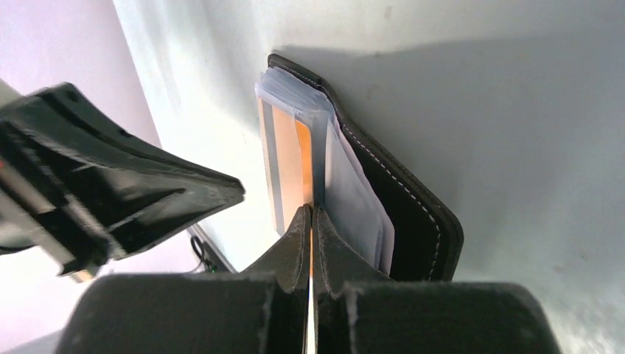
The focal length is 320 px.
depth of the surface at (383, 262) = 4.6 in
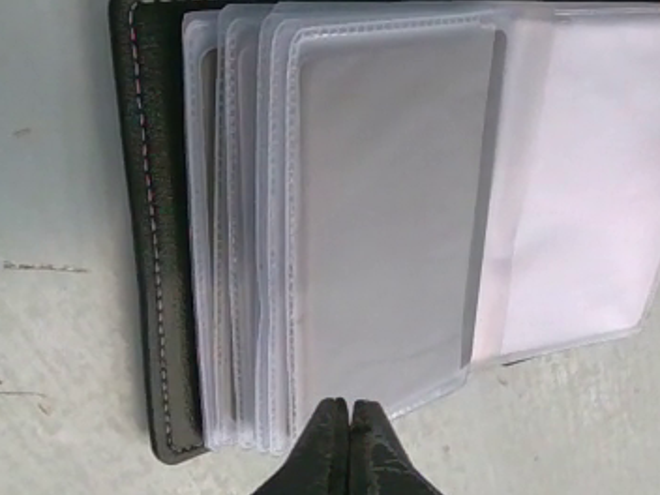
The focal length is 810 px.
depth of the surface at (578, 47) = 7.4 in
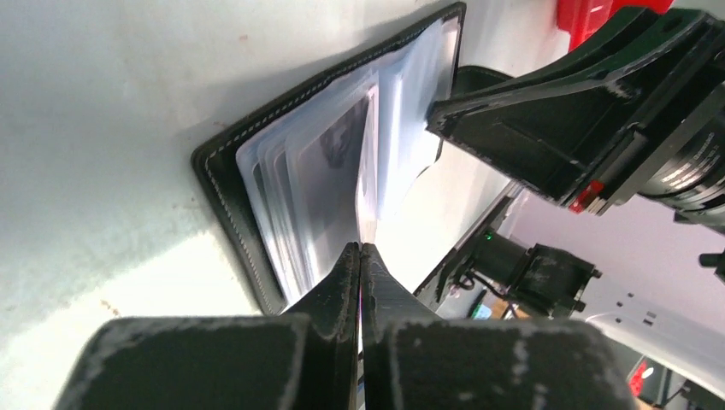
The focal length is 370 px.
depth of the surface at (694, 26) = 6.0 in
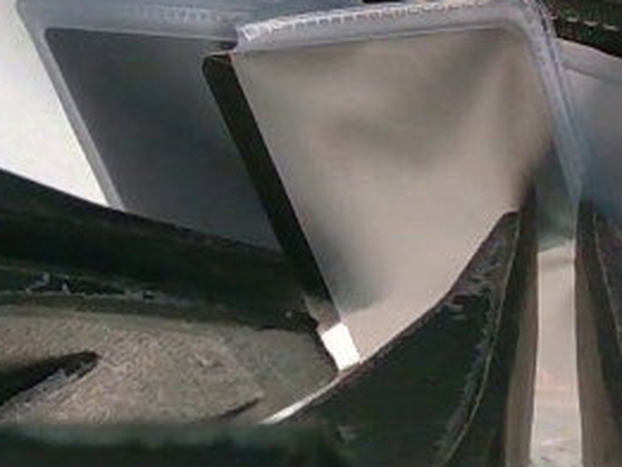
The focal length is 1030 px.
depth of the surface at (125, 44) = 6.9 in
